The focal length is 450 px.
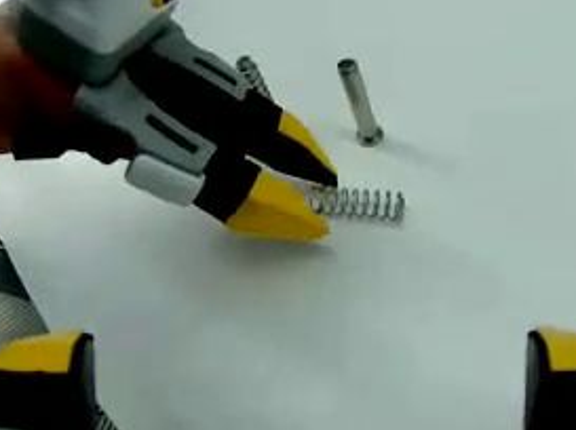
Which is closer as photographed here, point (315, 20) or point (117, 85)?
point (117, 85)

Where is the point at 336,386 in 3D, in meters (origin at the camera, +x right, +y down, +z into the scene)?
(0.021, 0.079, 0.190)

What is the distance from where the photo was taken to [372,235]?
0.231m

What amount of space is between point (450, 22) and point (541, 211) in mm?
194

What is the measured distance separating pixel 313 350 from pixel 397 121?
0.153 m

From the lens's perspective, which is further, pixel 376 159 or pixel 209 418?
pixel 376 159

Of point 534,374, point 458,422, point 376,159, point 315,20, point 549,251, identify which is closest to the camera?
point 534,374

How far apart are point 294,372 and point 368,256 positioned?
0.069m

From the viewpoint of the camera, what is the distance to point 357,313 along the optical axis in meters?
0.208

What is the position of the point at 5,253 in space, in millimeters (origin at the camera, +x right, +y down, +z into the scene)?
(-260, 48, 353)

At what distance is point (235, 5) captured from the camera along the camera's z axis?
1.556 feet

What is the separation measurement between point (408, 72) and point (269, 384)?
226mm

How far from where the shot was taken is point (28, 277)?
0.312 meters

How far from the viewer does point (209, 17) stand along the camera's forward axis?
1.561 ft

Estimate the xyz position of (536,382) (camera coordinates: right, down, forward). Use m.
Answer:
(0.054, 0.041, 0.084)

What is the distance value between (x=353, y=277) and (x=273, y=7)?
33.3 cm

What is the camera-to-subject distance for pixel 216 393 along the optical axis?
0.681ft

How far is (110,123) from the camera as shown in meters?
0.171

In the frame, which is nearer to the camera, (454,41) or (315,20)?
(454,41)

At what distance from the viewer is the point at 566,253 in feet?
0.596

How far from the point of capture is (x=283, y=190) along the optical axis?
20.9cm

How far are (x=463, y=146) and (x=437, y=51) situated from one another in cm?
10.0

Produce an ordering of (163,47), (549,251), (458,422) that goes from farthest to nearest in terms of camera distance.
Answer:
(163,47) > (549,251) > (458,422)
